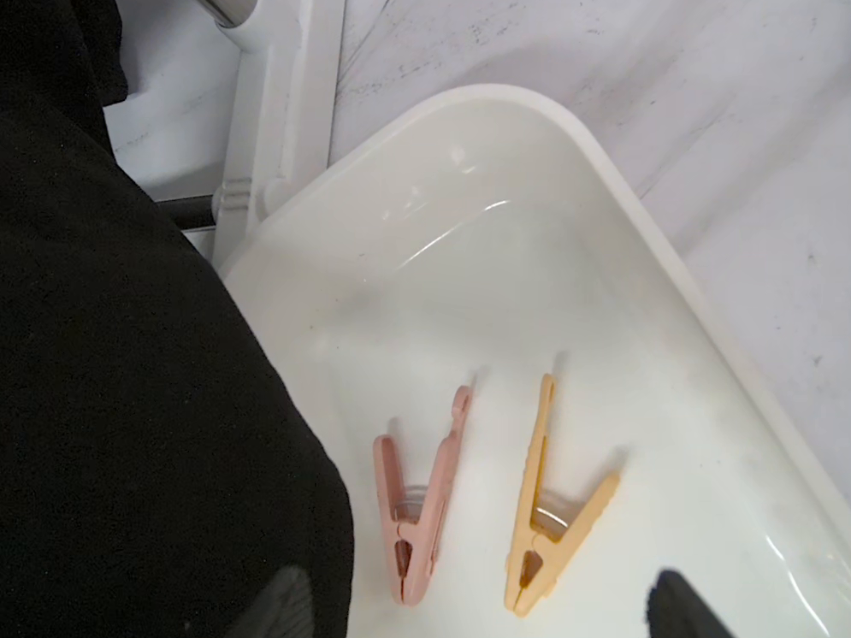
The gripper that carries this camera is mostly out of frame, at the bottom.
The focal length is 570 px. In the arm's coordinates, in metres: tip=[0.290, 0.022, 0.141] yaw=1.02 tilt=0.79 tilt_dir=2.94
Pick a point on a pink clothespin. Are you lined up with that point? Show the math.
Pink clothespin: pixel (420, 542)
Going straight down, the gripper lands at: (585, 526)
Offset right in the picture: about -0.063 m
Offset up in the picture: about -0.008 m
Picture right, in the arm's axes = (cos(yaw), sin(yaw)) = (cos(1.02), sin(1.02)) = (0.523, 0.852)
Picture up, in the arm's axes = (-sin(yaw), cos(yaw)) = (-0.852, 0.523)
Move = offset right * picture right + offset up * picture up = -0.063 * (0.523, 0.852) + (-0.008) * (-0.852, 0.523) = (-0.026, -0.058) m
Target = tip + move = (0.290, 0.022) + (-0.026, -0.058) = (0.264, -0.036) m
Length of the move = sqrt((-0.026)^2 + (-0.058)^2) = 0.064 m
Lined up (within 0.02 m)? 0.064 >= 0.02, so no
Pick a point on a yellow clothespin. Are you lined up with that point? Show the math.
Yellow clothespin: pixel (545, 508)
Going straight down, the gripper lands at: (585, 526)
Offset right in the picture: about -0.016 m
Offset up in the picture: about 0.004 m
Picture right, in the arm's axes = (cos(yaw), sin(yaw)) = (cos(1.02), sin(1.02)) = (0.523, 0.852)
Picture up, in the arm's axes = (-sin(yaw), cos(yaw)) = (-0.852, 0.523)
Move = offset right * picture right + offset up * picture up = -0.016 * (0.523, 0.852) + 0.004 * (-0.852, 0.523) = (-0.012, -0.012) m
Target = tip + move = (0.290, 0.022) + (-0.012, -0.012) = (0.278, 0.010) m
Length of the move = sqrt((-0.012)^2 + (-0.012)^2) = 0.017 m
Lined up (within 0.02 m)? 0.017 < 0.02, so yes
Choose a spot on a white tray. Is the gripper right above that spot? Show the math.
White tray: pixel (596, 286)
Going straight down, the gripper lands at: (585, 526)
Offset right in the picture: about 0.007 m
Offset up in the picture: about 0.082 m
Picture right, in the arm's axes = (cos(yaw), sin(yaw)) = (cos(1.02), sin(1.02)) = (0.523, 0.852)
Picture up, in the arm's axes = (-sin(yaw), cos(yaw)) = (-0.852, 0.523)
Move = offset right * picture right + offset up * picture up = 0.007 * (0.523, 0.852) + 0.082 * (-0.852, 0.523) = (-0.066, 0.049) m
Target = tip + move = (0.290, 0.022) + (-0.066, 0.049) = (0.224, 0.071) m
Length of the move = sqrt((-0.066)^2 + 0.049^2) = 0.082 m
Lined up (within 0.02 m)? 0.082 >= 0.02, so no
